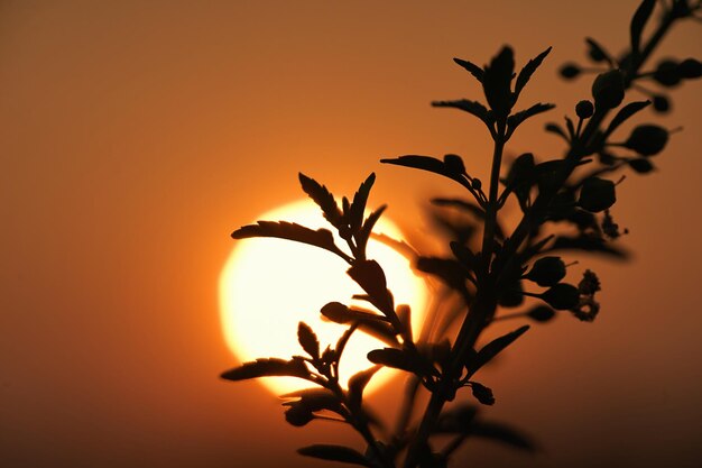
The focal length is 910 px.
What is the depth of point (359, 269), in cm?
15.5
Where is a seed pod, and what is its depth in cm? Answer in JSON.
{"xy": [647, 139], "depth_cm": 17.0}
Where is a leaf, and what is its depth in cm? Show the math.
Position in the image: (291, 235)
Opposite edges: (237, 229), (349, 257)
Size in the image = √((349 - 237)² + (257 - 229)²) = 115 px
Physical size ≈ 2.1 cm
Distance = focal length · physical size / size in the image = 910 · 2.1 / 115 = 16.6 cm
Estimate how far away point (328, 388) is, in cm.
16.7
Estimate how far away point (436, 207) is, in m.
0.191
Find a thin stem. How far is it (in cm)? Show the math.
Position in the image: (493, 196)
Opposite edges: (485, 274), (502, 120)
Size in the image = √((502 - 485)² + (274 - 120)²) = 155 px
Physical size ≈ 2.6 cm
Distance = focal length · physical size / size in the image = 910 · 2.6 / 155 = 15.3 cm
